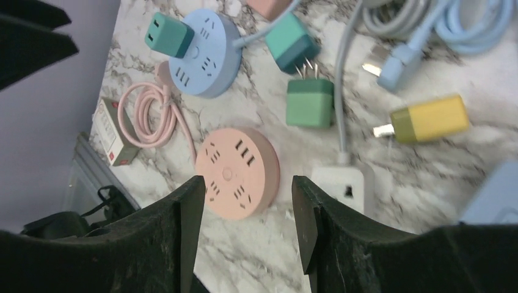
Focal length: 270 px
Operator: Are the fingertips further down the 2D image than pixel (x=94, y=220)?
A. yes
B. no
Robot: B
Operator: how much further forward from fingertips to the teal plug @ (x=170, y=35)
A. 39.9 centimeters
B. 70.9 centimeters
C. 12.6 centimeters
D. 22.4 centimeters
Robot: D
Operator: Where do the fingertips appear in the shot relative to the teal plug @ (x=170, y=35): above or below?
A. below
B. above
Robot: A
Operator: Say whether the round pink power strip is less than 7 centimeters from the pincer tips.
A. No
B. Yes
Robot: A
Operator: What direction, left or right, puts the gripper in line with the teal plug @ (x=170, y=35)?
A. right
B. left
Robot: B
